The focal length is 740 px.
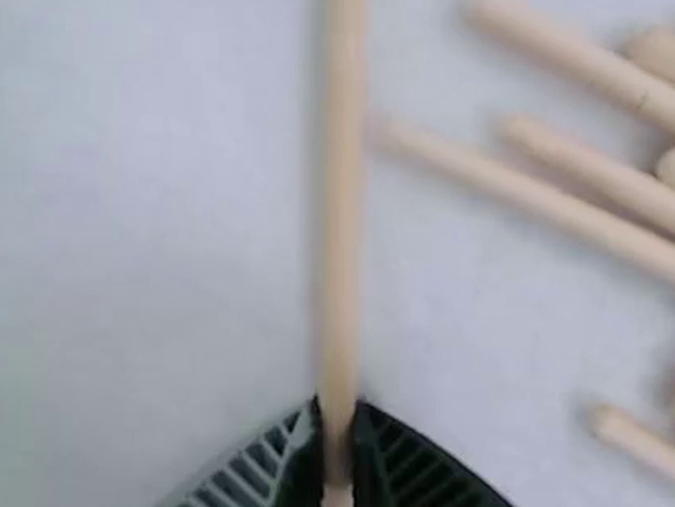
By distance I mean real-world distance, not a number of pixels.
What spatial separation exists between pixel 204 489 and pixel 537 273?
0.066 m

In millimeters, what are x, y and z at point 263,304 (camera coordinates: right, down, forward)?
(-13, 9, 134)

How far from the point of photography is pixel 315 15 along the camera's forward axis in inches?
4.69

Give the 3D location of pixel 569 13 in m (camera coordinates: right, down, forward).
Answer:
(0.037, -0.038, 0.118)

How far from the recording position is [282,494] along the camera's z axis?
0.344 ft

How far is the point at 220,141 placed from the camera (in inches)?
4.94

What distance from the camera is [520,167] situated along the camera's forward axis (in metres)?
0.125

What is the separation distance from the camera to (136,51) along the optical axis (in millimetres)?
122

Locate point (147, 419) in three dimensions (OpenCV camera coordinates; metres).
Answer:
(-0.036, 0.032, 0.142)

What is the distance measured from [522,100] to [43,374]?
99 millimetres

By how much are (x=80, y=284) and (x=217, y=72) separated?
4.5 cm

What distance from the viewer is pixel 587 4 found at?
0.386 feet

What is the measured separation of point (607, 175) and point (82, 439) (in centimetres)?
10.8

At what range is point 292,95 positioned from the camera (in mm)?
123

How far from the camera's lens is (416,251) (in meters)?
0.128

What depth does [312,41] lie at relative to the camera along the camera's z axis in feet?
0.395
